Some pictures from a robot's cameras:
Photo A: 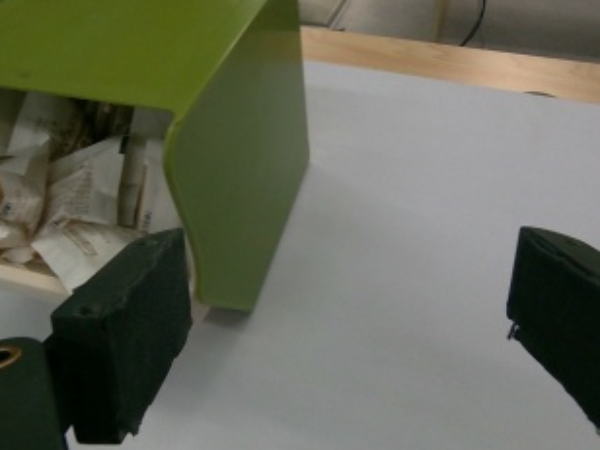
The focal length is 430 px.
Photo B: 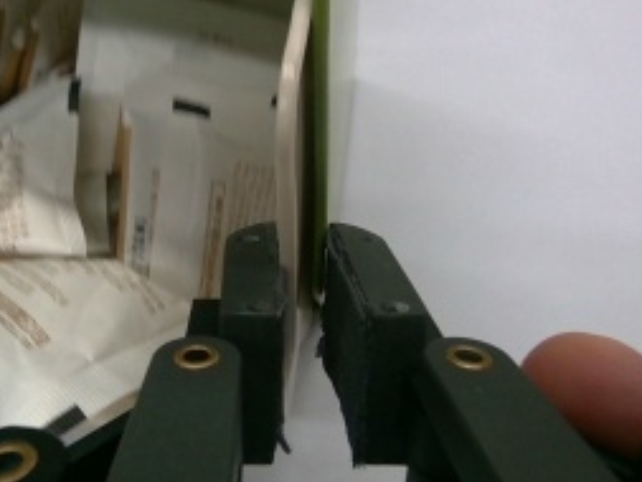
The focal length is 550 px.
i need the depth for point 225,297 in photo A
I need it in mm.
185
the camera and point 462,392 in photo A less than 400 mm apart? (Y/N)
Y
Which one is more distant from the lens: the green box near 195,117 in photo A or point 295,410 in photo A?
point 295,410 in photo A
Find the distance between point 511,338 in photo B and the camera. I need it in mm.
175
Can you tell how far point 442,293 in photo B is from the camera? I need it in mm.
184
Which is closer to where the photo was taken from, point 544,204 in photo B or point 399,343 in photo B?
point 399,343 in photo B
